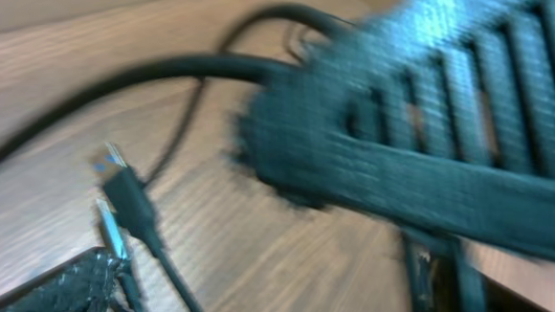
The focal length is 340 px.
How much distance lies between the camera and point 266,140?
0.056m

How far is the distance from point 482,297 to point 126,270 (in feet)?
0.363

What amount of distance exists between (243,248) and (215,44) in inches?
12.07

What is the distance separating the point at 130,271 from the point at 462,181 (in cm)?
11.7

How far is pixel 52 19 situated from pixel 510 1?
0.492 metres

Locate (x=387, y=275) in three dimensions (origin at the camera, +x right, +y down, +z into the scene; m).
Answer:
(0.127, 0.138, 0.395)

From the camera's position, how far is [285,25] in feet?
1.970

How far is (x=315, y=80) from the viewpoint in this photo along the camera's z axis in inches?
2.12

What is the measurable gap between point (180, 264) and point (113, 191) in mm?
204

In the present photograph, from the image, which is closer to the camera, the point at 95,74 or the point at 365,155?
the point at 365,155

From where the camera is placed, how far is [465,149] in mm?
47

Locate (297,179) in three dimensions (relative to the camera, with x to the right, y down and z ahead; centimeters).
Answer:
(0.3, 0.4, 5.4)

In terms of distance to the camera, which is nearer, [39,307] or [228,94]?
[39,307]

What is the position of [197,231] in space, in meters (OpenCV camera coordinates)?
(-0.079, 0.075, 0.337)

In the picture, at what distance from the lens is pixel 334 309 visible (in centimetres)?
34.8

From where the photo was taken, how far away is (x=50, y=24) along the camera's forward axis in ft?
1.319

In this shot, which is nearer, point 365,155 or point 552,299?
point 365,155

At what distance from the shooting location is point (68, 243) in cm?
28.7

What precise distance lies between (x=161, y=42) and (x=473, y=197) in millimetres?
480

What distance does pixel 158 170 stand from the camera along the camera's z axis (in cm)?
35.6

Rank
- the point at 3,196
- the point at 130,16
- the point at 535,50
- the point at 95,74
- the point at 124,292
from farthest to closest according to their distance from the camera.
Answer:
the point at 130,16, the point at 95,74, the point at 3,196, the point at 124,292, the point at 535,50

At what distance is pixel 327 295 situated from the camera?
354 mm

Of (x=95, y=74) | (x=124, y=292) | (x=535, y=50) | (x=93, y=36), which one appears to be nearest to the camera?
(x=535, y=50)
